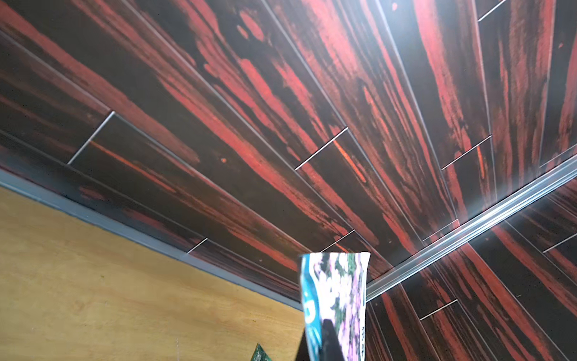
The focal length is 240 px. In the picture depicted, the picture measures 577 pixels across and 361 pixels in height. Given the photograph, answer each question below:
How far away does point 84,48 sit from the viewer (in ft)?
0.95

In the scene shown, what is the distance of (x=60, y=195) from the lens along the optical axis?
1.255 feet

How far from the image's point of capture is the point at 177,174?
39.4 cm

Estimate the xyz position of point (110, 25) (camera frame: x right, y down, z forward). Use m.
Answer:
(-0.181, -0.148, 0.280)

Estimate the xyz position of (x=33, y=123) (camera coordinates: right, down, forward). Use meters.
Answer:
(-0.301, -0.061, 0.328)

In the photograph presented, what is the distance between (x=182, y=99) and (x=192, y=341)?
340 mm

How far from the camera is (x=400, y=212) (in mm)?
542

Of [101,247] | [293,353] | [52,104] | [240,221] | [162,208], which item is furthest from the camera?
[293,353]

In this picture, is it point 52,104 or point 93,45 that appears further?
point 52,104

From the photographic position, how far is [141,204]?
41.8cm

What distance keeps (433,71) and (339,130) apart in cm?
16.2

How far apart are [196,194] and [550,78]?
648mm

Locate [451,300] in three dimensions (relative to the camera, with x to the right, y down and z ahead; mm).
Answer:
(423, 291, 568)

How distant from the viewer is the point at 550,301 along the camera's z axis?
44.5 centimetres

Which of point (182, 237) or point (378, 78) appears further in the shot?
point (182, 237)

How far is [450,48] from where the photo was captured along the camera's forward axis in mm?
337

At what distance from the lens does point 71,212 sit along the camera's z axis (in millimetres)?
376

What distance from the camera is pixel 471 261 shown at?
584 millimetres

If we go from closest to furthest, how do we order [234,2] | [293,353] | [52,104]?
[234,2]
[52,104]
[293,353]

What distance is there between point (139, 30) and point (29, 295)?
29.5 centimetres

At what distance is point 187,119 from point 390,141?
325 millimetres

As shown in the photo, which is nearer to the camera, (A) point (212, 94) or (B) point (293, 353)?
(A) point (212, 94)

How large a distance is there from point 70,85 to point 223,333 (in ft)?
1.32
